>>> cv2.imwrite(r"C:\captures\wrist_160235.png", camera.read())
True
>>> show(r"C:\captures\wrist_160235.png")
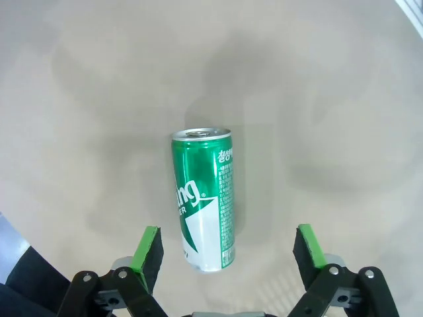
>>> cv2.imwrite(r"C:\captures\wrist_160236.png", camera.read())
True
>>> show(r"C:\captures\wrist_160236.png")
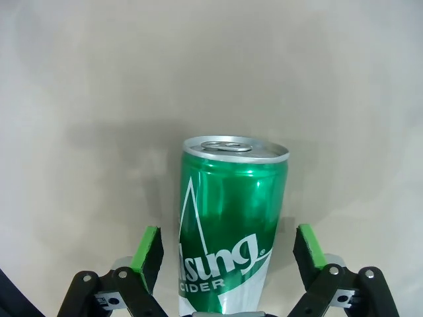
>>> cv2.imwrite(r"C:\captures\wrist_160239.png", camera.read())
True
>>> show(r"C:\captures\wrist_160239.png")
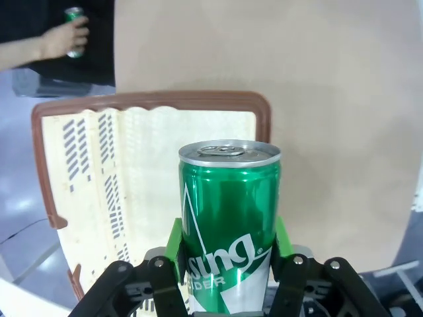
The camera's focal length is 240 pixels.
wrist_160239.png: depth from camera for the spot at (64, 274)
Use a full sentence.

As far as I can tell, the spot at (64, 274) is 1.634m from the camera.

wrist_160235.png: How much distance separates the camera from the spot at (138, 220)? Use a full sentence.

The distance between the lens and the spot at (138, 220) is 0.257m.

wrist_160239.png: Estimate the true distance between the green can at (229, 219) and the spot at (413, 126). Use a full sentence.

Taking depth into account, the green can at (229, 219) and the spot at (413, 126) are 0.449m apart.

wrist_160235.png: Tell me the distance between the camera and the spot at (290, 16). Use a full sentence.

The distance between the lens and the spot at (290, 16) is 0.190m.

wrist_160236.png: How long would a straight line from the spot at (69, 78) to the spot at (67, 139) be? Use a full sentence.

A string stretched from the spot at (69, 78) to the spot at (67, 139) would measure 0.042m.

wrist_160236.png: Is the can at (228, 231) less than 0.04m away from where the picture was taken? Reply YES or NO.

NO

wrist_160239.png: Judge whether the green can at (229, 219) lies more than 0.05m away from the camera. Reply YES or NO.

YES

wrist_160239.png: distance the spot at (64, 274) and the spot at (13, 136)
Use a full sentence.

The distance from the spot at (64, 274) to the spot at (13, 136) is 1.203m.

